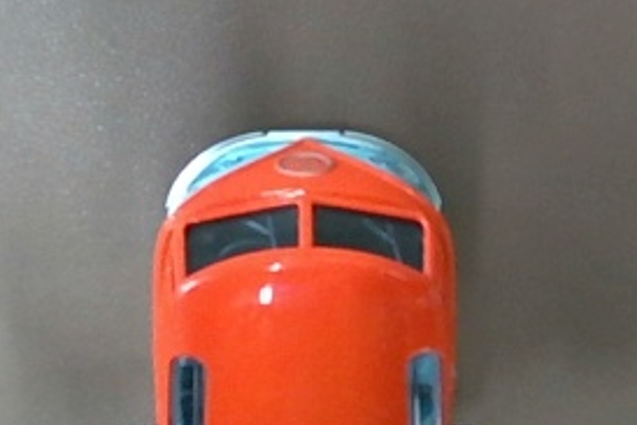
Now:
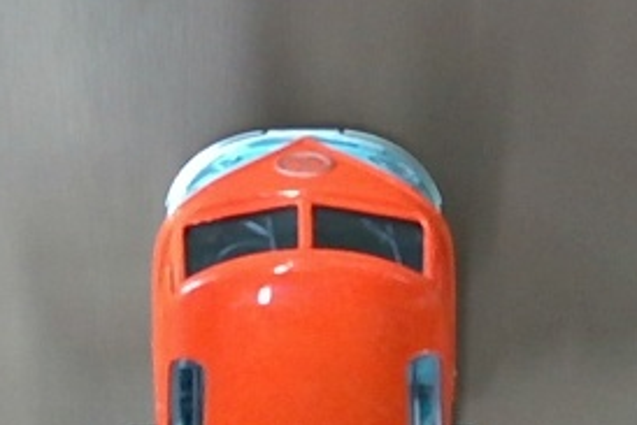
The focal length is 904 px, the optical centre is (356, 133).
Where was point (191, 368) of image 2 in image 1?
moved
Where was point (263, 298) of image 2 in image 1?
moved
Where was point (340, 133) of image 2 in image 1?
moved
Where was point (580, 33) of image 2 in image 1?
[552, 359]
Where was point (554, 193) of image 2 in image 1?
out of view
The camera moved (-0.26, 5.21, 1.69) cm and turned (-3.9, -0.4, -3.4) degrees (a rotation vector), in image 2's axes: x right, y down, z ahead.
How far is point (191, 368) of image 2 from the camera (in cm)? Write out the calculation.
Same point in image 1: it moved, so can't triangulate
Depth ≈ 13.1 cm
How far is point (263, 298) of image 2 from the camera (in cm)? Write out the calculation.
Same point in image 1: it moved, so can't triangulate
Depth ≈ 12.8 cm
